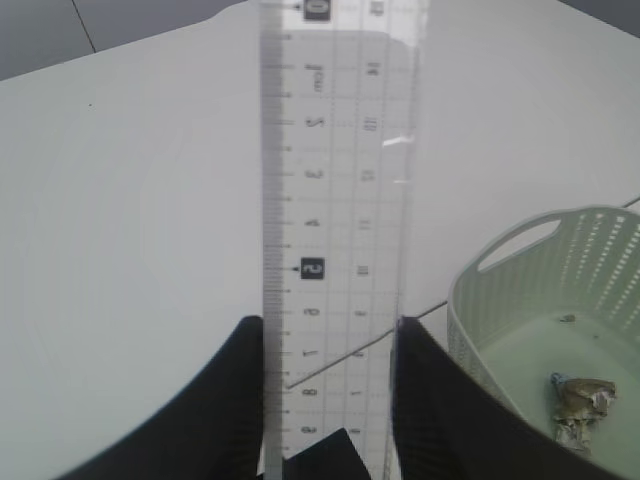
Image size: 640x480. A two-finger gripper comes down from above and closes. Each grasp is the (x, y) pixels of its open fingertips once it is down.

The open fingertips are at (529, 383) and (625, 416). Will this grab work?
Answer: Yes

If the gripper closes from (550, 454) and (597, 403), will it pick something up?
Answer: No

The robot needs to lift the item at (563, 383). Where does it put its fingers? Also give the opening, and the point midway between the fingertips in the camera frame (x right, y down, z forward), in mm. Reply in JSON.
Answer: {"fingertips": [[538, 404], [621, 426]], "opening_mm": 49, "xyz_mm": [165, 123, 318]}

